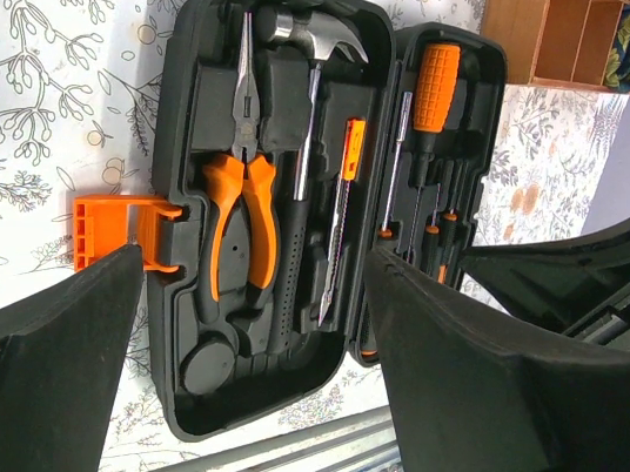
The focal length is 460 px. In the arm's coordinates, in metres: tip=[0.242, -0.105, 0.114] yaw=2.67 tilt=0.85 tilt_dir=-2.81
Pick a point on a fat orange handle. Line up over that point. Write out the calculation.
Fat orange handle: at (439, 75)
Going straight down, the gripper lands at: (123, 183)
Error right in the image ≈ 0.221 m
Error up in the image ≈ 0.048 m
Image right, in the arm's axes = (cos(yaw), sin(yaw)) = (cos(2.67), sin(2.67)) = (-0.891, 0.454)
Image up, in the arm's axes = (-sin(yaw), cos(yaw)) = (-0.454, -0.891)
Move = error right × image right + error up × image up = 0.221 × (-0.891, 0.454) + 0.048 × (-0.454, -0.891) = (-0.219, 0.058) m
New position = tip + move = (0.242, -0.105) + (-0.219, 0.058) = (0.023, -0.047) m
Length of the move = √((-0.219)² + 0.058²) = 0.227 m
Lined up before the move (within 0.02 m)? 0.227 ≥ 0.02, so no
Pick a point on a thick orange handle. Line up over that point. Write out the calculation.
Thick orange handle: at (261, 173)
Going straight down, the gripper lands at: (123, 183)
Error right in the image ≈ 0.066 m
Error up in the image ≈ 0.001 m
Image right, in the arm's axes = (cos(yaw), sin(yaw)) = (cos(2.67), sin(2.67)) = (-0.891, 0.454)
Image up, in the arm's axes = (-sin(yaw), cos(yaw)) = (-0.454, -0.891)
Move = error right × image right + error up × image up = 0.066 × (-0.891, 0.454) + 0.001 × (-0.454, -0.891) = (-0.059, 0.029) m
New position = tip + move = (0.242, -0.105) + (-0.059, 0.029) = (0.183, -0.076) m
Length of the move = √((-0.059)² + 0.029²) = 0.066 m
Lined up before the move (within 0.02 m)? 0.066 ≥ 0.02, so no
